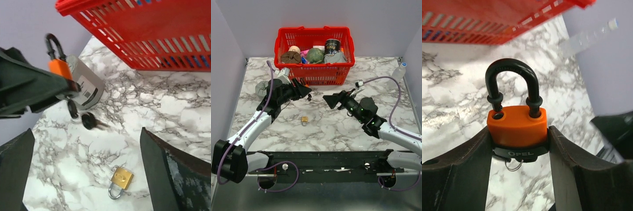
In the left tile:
Question: Tell me the distance from the viewpoint to the orange-and-black padlock at (58, 66). Use metres. No need to be exact.
Answer: Approx. 0.23 m.

Question: What's the distance to the red basket at (178, 29) from the camera position in metres? No need to be exact.
Answer: Approx. 0.32 m.

Question: Camera-to-key at (74, 109) range in metres? No need to be exact.
Answer: Approx. 0.25 m.

Question: What's the depth of the point at (136, 157) in this frame in metres? No need to be exact.
Answer: Approx. 0.40 m.

Question: Quick one: depth of the small brass padlock at (121, 178) in metres? No need to be exact.
Answer: Approx. 0.38 m.

Question: Answer this for the image: the point at (27, 183) closer to the camera than the point at (81, 202)? Yes or no?
Answer: No.

